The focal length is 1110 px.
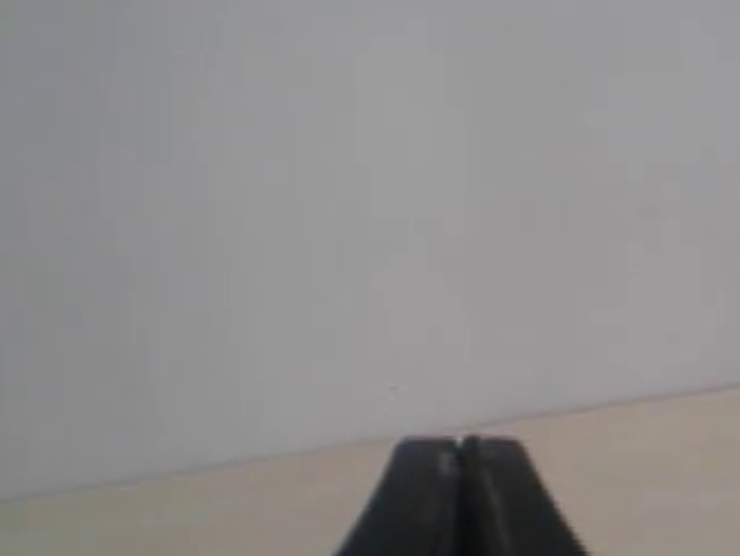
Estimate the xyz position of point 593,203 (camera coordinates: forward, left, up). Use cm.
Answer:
(65.4, -13.3, 4.4)

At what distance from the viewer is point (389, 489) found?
0.103 meters

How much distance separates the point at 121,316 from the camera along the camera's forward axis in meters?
0.679

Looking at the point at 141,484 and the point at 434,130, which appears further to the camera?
the point at 141,484

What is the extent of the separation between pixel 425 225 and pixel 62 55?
0.731 ft

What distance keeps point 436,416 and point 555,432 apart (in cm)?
7.4

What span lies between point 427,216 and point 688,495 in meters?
0.214

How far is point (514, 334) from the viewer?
2.242 feet

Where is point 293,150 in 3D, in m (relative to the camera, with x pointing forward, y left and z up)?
(0.643, 0.043, 0.073)

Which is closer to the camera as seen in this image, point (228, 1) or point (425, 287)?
point (228, 1)

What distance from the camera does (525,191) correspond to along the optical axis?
65.2 centimetres

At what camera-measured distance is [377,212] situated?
65.6 cm

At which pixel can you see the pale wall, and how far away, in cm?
(418, 66), 62.6 cm

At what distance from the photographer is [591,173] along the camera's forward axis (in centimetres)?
64.8

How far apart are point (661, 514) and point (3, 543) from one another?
375mm

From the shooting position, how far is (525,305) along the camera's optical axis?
2.221ft

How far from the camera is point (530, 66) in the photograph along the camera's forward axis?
626 mm
